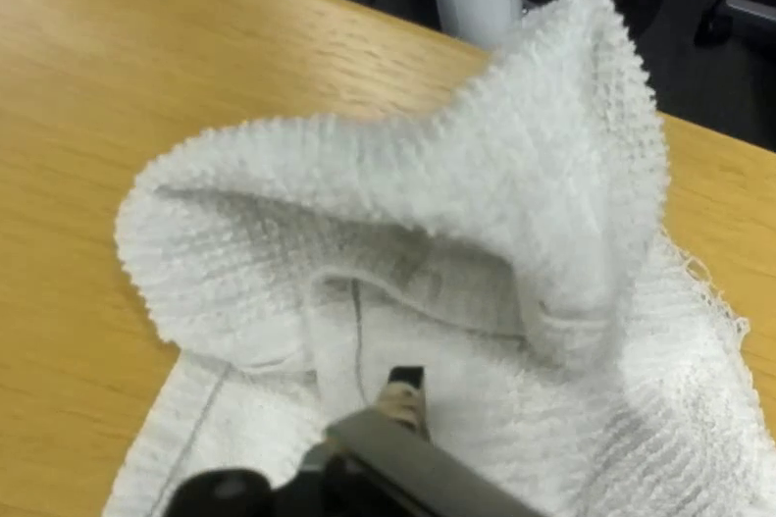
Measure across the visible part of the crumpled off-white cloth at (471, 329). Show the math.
Real size ≈ 18.7 cm
Endpoints: (138, 433), (691, 261)
Size in the image = √((691 - 138)² + (433 - 261)²) = 579 px
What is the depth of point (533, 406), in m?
0.205
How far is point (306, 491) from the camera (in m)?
0.111
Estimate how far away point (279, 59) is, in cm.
23.4
